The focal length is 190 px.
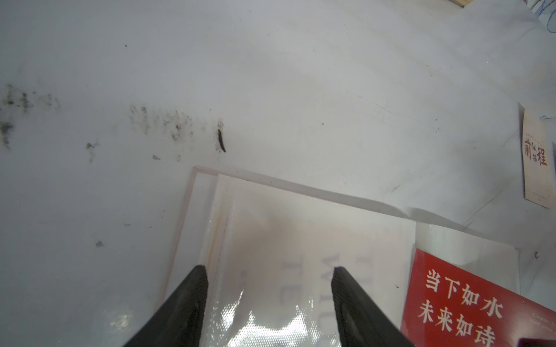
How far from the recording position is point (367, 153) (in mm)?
171

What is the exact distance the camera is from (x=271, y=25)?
15.2cm

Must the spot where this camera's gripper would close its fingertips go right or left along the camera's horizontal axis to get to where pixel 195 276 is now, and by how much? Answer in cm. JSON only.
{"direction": "left", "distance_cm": 3.5}

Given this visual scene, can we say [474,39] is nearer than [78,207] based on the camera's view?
No

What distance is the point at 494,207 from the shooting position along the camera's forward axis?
0.798 ft

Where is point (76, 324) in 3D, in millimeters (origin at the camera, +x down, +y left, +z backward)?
(69, 95, -93)

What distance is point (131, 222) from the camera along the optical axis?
0.10m

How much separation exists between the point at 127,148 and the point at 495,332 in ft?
1.00

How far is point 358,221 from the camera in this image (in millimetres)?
145

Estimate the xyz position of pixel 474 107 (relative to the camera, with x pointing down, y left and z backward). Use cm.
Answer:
(-7.6, -26.0, -25.4)

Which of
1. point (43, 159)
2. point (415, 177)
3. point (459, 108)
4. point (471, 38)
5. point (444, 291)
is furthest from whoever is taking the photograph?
point (471, 38)

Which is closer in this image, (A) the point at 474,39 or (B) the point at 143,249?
(B) the point at 143,249

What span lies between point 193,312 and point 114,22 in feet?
0.50

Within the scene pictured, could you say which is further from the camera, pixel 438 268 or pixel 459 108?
pixel 459 108

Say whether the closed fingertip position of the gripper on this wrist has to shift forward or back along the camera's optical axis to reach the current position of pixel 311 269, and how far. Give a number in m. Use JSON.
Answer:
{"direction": "forward", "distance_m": 0.032}

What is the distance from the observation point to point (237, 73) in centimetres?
13.7

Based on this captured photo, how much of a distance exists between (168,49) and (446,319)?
27.5cm

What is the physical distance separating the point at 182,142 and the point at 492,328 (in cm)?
27.8

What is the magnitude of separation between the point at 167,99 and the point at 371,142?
163mm

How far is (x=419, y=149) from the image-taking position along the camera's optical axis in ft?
0.65

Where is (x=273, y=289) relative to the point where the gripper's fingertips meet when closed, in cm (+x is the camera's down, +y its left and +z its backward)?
(1.8, 0.1, -2.3)

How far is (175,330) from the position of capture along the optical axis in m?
0.07

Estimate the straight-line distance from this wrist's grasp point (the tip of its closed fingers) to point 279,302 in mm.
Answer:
35

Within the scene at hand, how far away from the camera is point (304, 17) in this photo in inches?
6.47

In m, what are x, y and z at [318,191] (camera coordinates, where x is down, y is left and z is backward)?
(0.016, -0.033, -0.148)

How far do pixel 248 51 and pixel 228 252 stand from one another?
0.13 m

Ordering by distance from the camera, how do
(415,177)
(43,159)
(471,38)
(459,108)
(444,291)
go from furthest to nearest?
(471,38) > (459,108) > (415,177) > (444,291) > (43,159)
